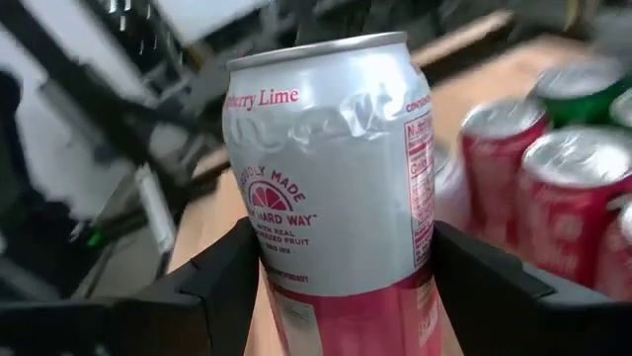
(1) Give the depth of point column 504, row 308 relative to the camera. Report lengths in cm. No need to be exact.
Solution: Approximately 7 centimetres.
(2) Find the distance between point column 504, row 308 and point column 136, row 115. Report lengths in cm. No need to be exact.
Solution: 58 centimetres or so.
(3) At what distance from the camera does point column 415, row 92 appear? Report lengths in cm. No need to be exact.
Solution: Depth: 8 centimetres.
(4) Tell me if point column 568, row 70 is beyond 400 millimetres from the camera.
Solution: no
